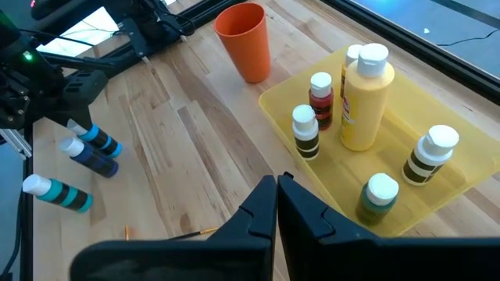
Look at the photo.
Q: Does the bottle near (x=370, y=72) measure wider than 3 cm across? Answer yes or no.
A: Yes.
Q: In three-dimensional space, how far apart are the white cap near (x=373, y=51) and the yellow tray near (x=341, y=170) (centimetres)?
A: Estimated: 17.5 cm.
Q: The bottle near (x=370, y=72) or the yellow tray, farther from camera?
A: The yellow tray is the more distant one.
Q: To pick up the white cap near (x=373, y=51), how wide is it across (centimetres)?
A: About 2.6 cm.
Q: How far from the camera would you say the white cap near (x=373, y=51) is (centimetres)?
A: 24.9 cm or so.
